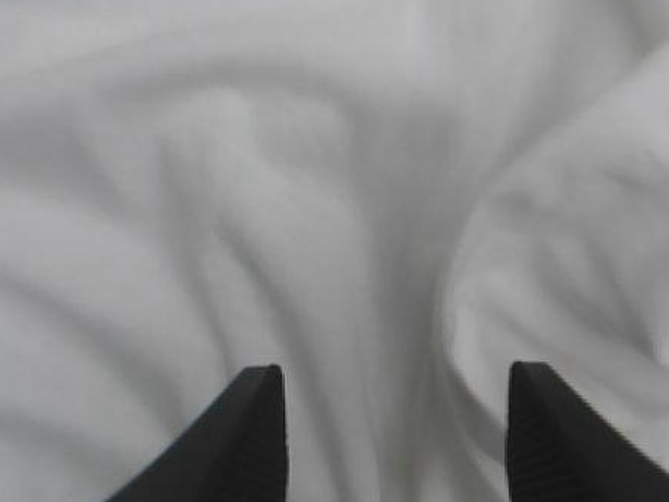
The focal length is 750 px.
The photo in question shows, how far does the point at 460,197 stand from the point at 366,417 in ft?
0.20

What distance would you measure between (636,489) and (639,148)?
92 mm

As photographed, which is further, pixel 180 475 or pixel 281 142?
pixel 281 142

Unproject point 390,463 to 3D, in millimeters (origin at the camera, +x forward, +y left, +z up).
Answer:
(192, -14, -53)

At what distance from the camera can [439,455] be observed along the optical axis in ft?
0.62

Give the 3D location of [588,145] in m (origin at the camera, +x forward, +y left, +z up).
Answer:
(0.157, -0.054, 0.022)

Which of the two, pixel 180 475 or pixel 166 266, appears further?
pixel 166 266

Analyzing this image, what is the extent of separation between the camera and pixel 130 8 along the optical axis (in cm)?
17.3

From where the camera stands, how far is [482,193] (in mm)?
168

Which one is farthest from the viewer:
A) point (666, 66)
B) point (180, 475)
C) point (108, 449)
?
point (108, 449)

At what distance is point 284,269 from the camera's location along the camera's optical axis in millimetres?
183

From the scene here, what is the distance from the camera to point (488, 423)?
17.8cm

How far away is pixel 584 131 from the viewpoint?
0.16 m

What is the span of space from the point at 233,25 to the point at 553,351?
0.341 feet

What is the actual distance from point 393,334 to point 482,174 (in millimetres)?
45

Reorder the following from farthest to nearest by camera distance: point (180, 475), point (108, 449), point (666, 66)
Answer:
point (108, 449) > point (666, 66) > point (180, 475)

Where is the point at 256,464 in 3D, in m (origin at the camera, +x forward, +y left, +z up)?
(0.103, 0.010, -0.028)

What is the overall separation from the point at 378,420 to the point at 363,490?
0.82 inches

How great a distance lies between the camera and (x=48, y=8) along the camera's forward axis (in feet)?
0.58

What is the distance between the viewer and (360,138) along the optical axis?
169 millimetres

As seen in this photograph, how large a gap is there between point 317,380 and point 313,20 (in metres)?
0.09

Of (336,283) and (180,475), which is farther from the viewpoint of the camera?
(336,283)

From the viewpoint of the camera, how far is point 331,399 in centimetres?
19.1
